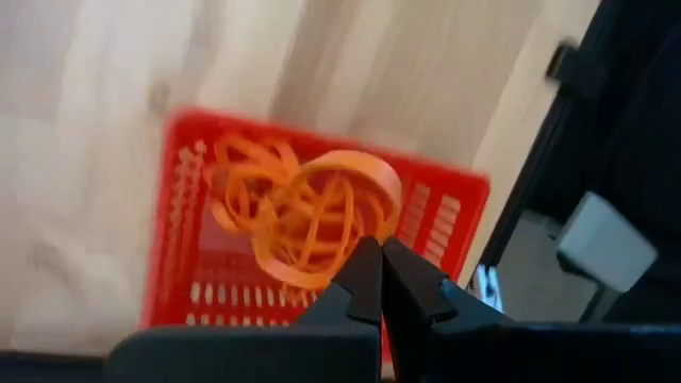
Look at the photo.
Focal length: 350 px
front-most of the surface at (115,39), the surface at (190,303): the surface at (115,39)
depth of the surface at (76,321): 19.2 centimeters
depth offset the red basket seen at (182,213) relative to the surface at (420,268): 7.9 centimeters
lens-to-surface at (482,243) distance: 26.4 centimeters
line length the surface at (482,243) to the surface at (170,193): 22.0 centimeters
